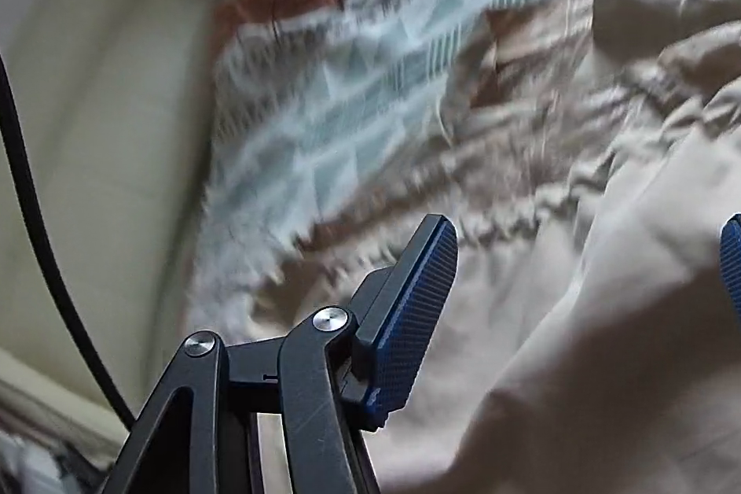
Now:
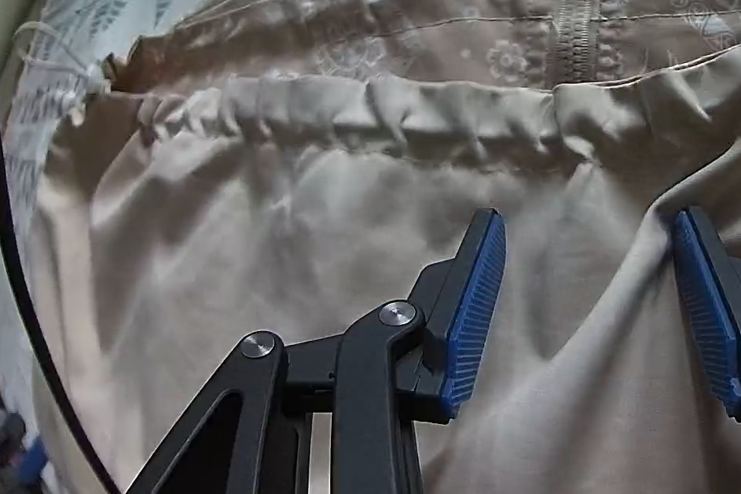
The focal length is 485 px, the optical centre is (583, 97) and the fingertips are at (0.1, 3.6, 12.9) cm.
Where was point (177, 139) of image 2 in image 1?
[355, 275]
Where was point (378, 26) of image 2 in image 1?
[454, 179]
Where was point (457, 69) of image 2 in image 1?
[492, 191]
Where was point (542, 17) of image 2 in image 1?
[524, 150]
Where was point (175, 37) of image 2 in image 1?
[340, 217]
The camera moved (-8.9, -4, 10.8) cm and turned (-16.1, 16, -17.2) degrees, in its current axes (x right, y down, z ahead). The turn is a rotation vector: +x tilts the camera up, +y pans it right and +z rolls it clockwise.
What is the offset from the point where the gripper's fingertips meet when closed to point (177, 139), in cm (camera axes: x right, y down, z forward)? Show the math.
Same point in image 1: (355, 275)
Lens distortion: too large to triangulate
Estimated depth ≈ 14.7 cm
Right of the camera ≈ -16.8 cm
Down from the camera ≈ 1.7 cm
Offset = (right, down, depth) - fingertips = (-16.8, 1.7, 14.7) - (0.1, 3.6, 12.9) = (-16.9, -1.9, 1.8) cm
Is that point where the fingertips would close? no
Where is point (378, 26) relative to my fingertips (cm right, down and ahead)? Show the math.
Same point in image 1: (454, 179)
Lens distortion: significant, but it mostly cancels in the depth
Corrected for the turn = (454, 179) rotated by (16.1, -16, 17.2) degrees = (293, -25)
Parallax in x = 293 - 378 = -85 px
Pixels from centre = 293 - 583 = -290 px
Depth = (focal length · move right - pixels from centre · move ahead) / parallax = (485 · (-8.9) - (-290) · 10.8) / (-85) = (-4316.5 - (-3132)) / (-85) = -1184.5 / (-85) = 13.9 cm
Right of the camera ≈ -6.4 cm
Down from the camera ≈ -2.2 cm
Offset = (right, down, depth) - fingertips = (-6.4, -2.2, 13.9) - (0.1, 3.6, 12.9) = (-6.5, -5.8, 1.0) cm
Is that point where the fingertips would close? no
